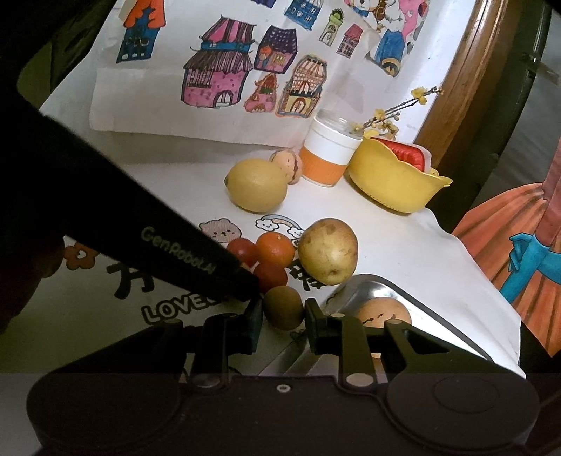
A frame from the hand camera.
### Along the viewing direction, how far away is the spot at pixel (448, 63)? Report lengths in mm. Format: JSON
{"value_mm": 397}

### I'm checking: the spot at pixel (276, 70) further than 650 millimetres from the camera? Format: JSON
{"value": false}

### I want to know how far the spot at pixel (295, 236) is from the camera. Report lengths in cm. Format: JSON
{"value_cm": 27.0}

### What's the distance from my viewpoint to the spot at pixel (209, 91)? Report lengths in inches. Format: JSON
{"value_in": 9.9}

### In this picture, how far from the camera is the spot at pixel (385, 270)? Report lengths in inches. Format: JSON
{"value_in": 11.1}

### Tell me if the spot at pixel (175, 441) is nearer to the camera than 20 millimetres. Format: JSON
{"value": false}

